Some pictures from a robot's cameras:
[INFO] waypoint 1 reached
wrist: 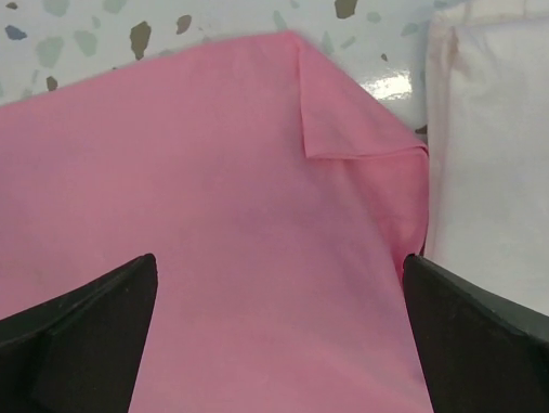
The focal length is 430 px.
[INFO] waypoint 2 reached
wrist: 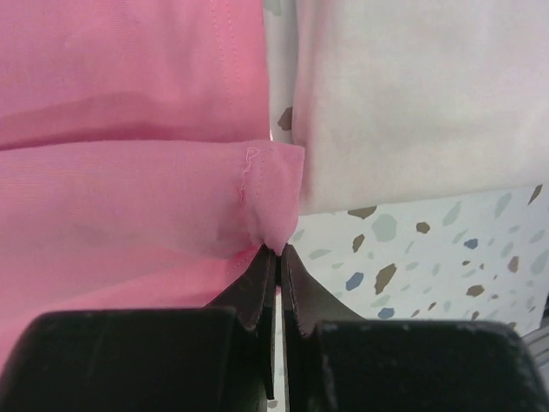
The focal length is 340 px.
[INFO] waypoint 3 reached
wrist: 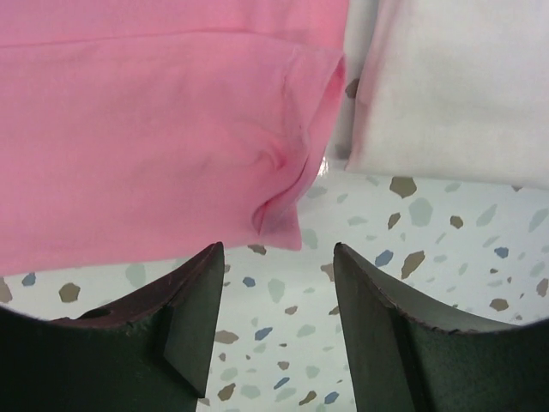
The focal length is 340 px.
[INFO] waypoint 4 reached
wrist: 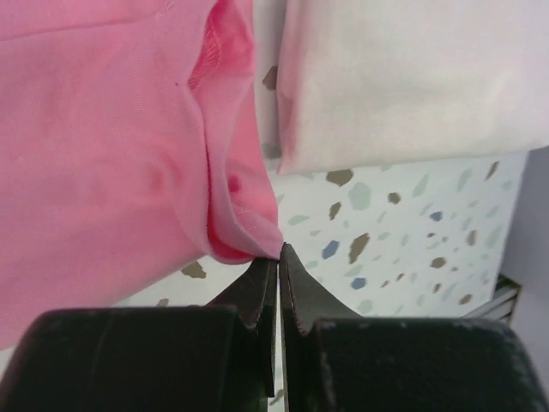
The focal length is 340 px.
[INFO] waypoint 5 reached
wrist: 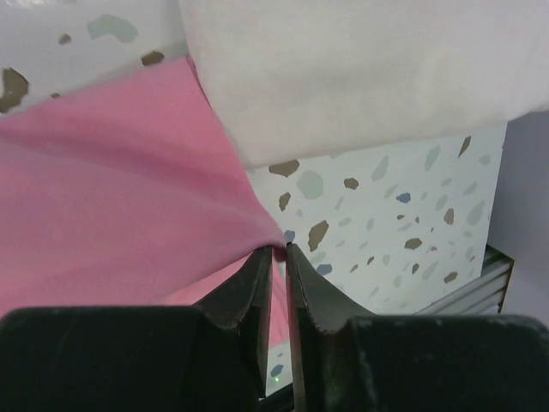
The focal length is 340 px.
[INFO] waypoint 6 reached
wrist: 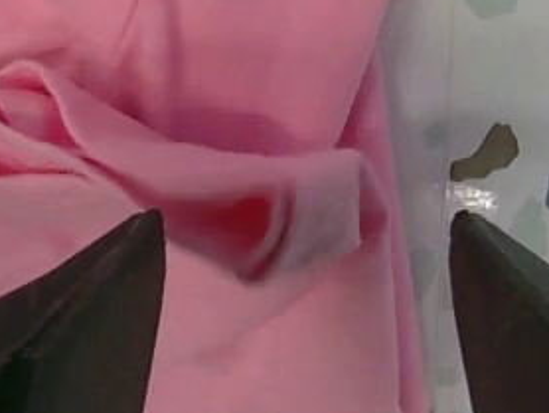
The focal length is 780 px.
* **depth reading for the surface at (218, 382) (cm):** 21.9
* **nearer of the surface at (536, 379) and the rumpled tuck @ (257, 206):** surface at (536, 379)
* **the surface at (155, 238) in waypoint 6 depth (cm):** 13.8
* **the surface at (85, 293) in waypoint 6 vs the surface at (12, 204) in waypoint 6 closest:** surface at (85, 293) in waypoint 6
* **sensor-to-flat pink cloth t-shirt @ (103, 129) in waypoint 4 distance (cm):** 14.5
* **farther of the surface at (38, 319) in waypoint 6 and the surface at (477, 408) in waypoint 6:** surface at (477, 408) in waypoint 6
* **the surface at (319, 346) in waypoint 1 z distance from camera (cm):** 29.8
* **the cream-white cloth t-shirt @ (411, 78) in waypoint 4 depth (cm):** 15.8
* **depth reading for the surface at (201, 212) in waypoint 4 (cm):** 14.5
